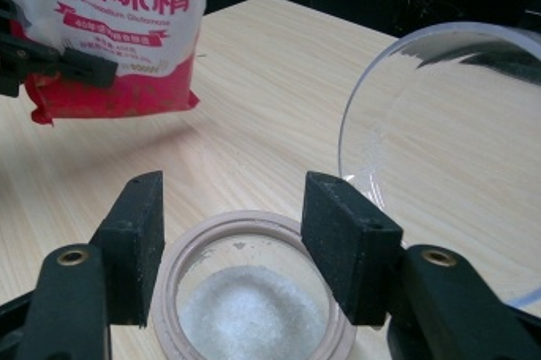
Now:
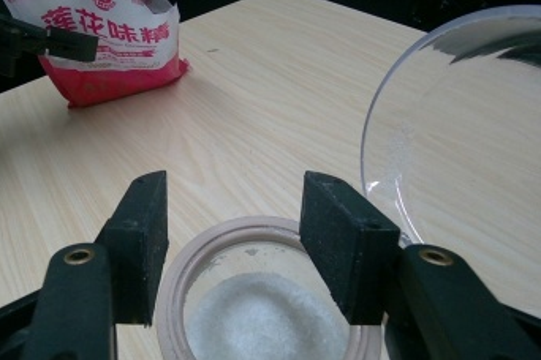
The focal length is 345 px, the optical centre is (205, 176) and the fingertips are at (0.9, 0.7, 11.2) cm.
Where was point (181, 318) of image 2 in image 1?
[173, 305]
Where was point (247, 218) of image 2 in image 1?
[234, 213]
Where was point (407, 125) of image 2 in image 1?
[379, 125]
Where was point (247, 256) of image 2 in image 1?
[235, 249]
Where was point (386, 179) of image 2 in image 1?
[361, 175]
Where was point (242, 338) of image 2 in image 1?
[232, 325]
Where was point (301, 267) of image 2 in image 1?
[286, 260]
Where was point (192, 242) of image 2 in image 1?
[181, 237]
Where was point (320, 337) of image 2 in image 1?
[303, 323]
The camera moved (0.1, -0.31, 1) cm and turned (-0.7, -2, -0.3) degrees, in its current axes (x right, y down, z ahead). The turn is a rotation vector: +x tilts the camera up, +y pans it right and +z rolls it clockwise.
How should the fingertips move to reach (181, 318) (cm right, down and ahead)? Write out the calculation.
Same point in image 1: (173, 305)
Lens distortion: small
With the camera's turn undone = (173, 305) rotated by (0.7, 2, 0.3) degrees = (185, 300)
Parallax in y = 300 - 318 = -18 px
Pixels from centre = 300 - 176 = 124 px
Depth = (focal length * move down - pixels from centre * move ahead) / parallax = (345 * (-0.31) - 124 * 1) / (-18) = (-106.95 - 124) / (-18) = -230.95 / (-18) = 12.8 cm
Right of the camera = (x - centre x) * depth / focal length = (181 - 205) * 12.8 / 345 = -0.9 cm
Down from the camera = (y - centre y) * depth / focal length = (318 - 176) * 12.8 / 345 = 5.3 cm
Offset = (right, down, depth) - fingertips = (-0.9, 5.3, 12.8) - (0.9, 0.7, 11.2) = (-1.8, 4.6, 1.6) cm
If I closed now, would that point be between the fingertips? no
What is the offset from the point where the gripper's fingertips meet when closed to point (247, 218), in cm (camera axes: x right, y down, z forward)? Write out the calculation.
Same point in image 1: (234, 213)
Lens distortion: small
With the camera's turn undone = (234, 213) rotated by (0.7, 2, 0.3) degrees = (246, 209)
Parallax in y = 209 - 218 = -9 px, too small to triangulate
Estimated depth ≈ 15.1 cm
Right of the camera = (x - centre x) * depth / focal length = (247 - 205) * 15.1 / 345 = 1.8 cm
Down from the camera = (y - centre y) * depth / focal length = (218 - 176) * 15.1 / 345 = 1.8 cm
Offset = (right, down, depth) - fingertips = (1.8, 1.8, 15.1) - (0.9, 0.7, 11.2) = (0.9, 1.1, 3.9) cm
If I closed now, would that point be between the fingertips? no
